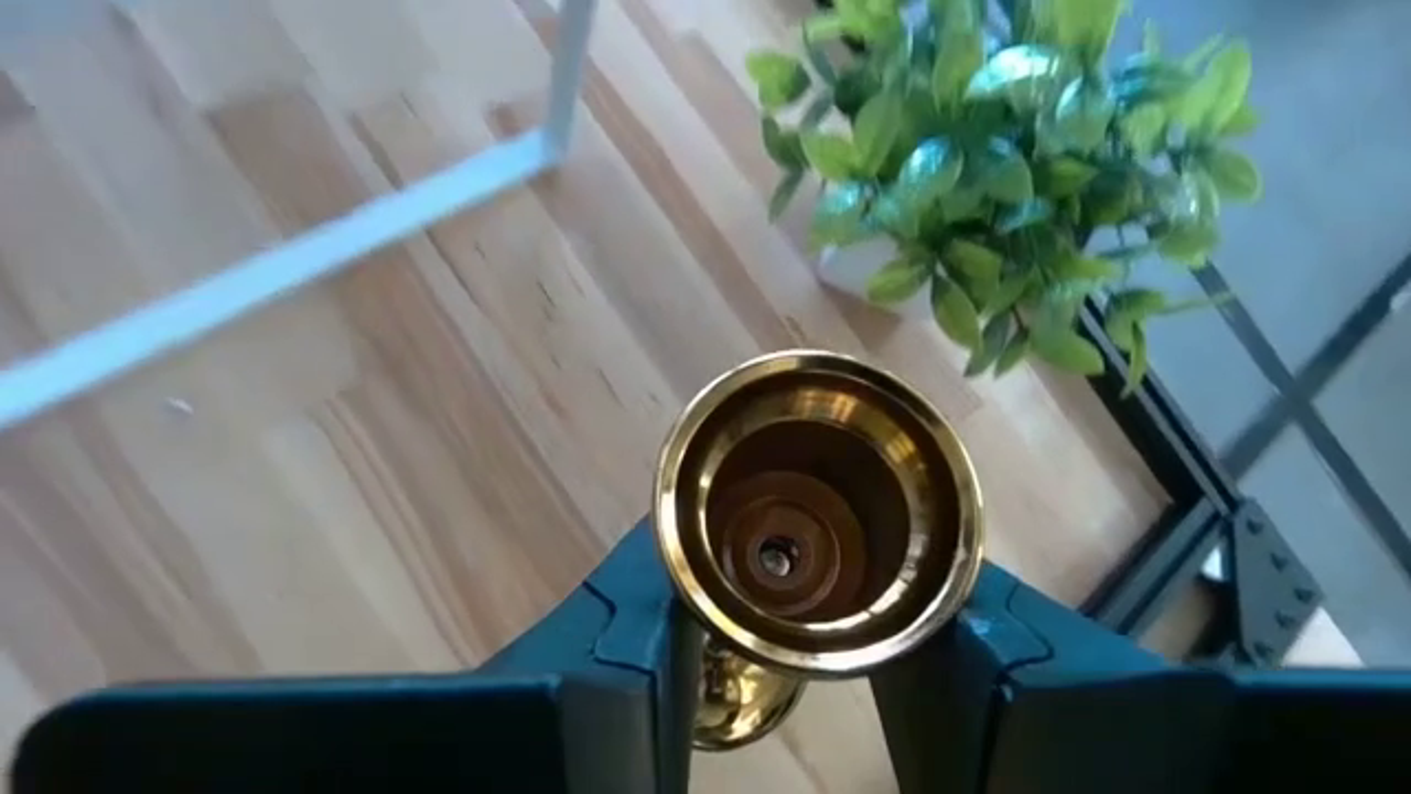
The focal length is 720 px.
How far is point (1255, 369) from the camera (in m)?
1.61
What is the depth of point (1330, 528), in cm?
156.3
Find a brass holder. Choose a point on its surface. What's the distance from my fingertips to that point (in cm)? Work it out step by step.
Where the fingertips would meet: at (787, 516), depth ~ 10.9 cm
Brass holder: at (816, 497), depth ~ 9.1 cm
Forward = object depth - fingertip depth = 9.1 - 10.9 = -1.8 cm
Right of the fingertips ~ 0.2 cm
Down from the fingertips ~ -0.5 cm
Straight-line distance = sqrt(forward**2 + right**2 + down**2) = sqrt((-1.8)**2 + 0.2**2 + (-0.5)**2) = 1.9 cm
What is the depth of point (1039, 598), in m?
0.07
